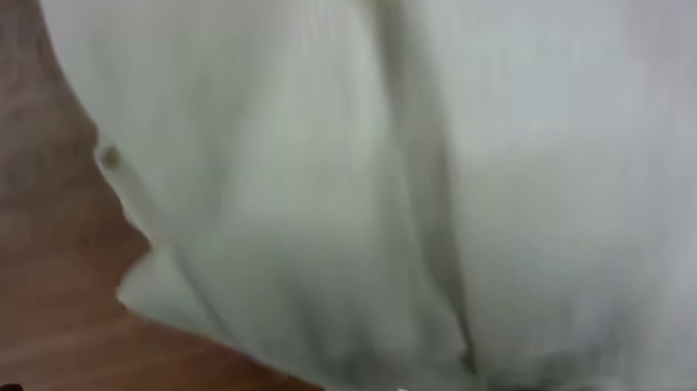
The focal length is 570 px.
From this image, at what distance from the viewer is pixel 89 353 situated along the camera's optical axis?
13.5cm

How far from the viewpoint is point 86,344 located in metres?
0.134

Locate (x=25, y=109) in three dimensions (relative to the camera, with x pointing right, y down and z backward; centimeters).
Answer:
(-6.9, -1.8, -11.3)

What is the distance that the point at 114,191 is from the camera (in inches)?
4.74

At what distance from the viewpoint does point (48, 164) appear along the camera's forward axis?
0.118m

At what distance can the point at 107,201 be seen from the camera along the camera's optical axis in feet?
0.398

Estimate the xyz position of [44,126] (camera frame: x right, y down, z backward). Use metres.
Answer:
(-0.065, -0.015, -0.115)

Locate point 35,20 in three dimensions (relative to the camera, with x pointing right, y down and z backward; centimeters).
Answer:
(-6.2, -3.5, -10.7)

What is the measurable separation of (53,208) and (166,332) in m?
0.040

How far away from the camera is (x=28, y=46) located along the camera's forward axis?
0.357ft

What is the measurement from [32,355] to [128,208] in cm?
5.1

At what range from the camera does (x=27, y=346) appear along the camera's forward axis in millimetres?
134

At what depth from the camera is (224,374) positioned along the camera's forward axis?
0.455ft

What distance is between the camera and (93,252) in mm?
126
